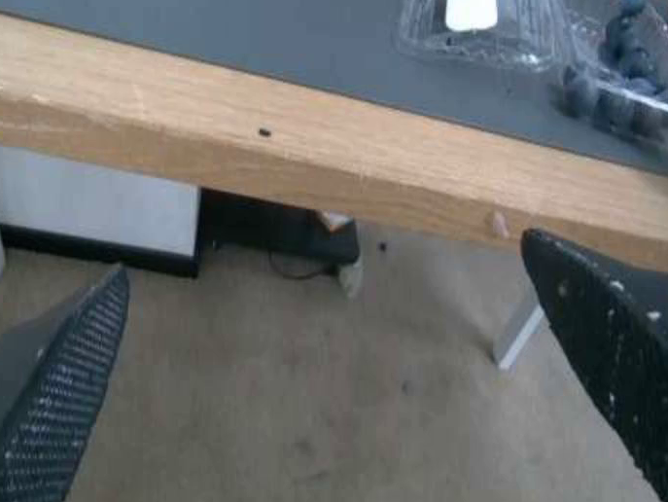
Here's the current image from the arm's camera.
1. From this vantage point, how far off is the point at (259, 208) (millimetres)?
It's about 1288 millimetres away.
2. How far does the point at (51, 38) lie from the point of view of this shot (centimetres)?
About 22.3 centimetres from the camera.
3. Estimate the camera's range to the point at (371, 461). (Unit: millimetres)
Maybe 1012 millimetres.
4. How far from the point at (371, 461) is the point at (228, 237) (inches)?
approx 21.3 inches
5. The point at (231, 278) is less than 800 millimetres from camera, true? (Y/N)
N
